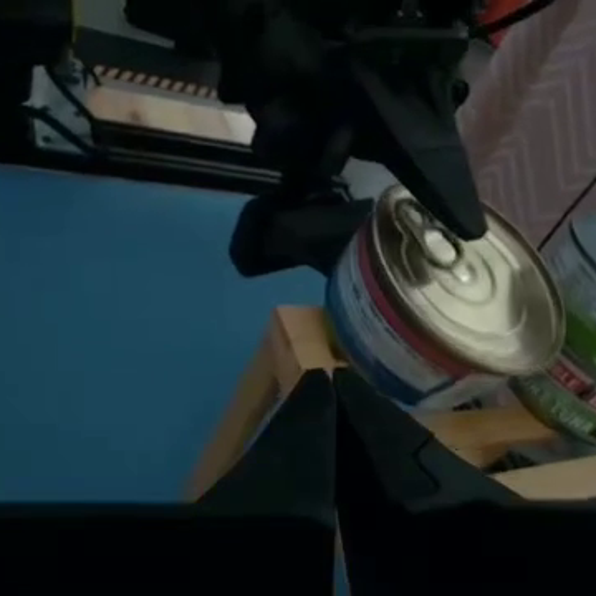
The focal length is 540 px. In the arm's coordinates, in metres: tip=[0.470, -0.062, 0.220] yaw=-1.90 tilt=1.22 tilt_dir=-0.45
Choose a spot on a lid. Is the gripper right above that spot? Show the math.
Lid: pixel (495, 302)
Going straight down, the gripper lands: below the picture
Error right in the picture: about 0.076 m
Error up in the picture: about 0.071 m
Picture right, in the arm's axes = (cos(yaw), sin(yaw)) = (cos(-1.90), sin(-1.90)) = (-0.323, -0.946)
Picture up, in the arm's axes = (-sin(yaw), cos(yaw)) = (0.946, -0.323)
Move = error right * picture right + error up * picture up = 0.076 * (-0.323, -0.946) + 0.071 * (0.946, -0.323) = (0.043, -0.095) m
New position = tip + move = (0.470, -0.062) + (0.043, -0.095) = (0.513, -0.157) m
Length of the move = sqrt(0.043^2 + (-0.095)^2) = 0.104 m
Lined up (within 0.02 m)? 0.104 >= 0.02, so no
